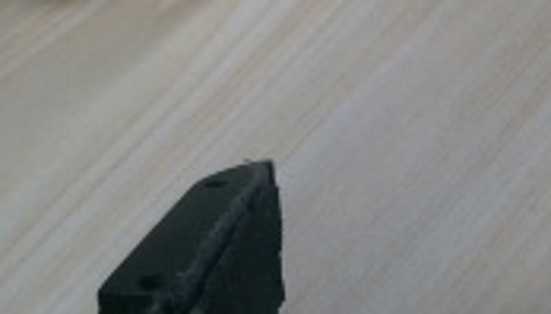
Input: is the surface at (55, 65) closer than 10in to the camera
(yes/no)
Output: Yes.
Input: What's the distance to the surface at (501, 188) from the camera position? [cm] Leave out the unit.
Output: 15.1
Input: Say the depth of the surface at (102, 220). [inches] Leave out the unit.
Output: 6.7
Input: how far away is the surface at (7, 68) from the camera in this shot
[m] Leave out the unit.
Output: 0.200
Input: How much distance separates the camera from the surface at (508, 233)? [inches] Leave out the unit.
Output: 5.7
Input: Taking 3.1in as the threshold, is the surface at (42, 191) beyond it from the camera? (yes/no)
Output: Yes.
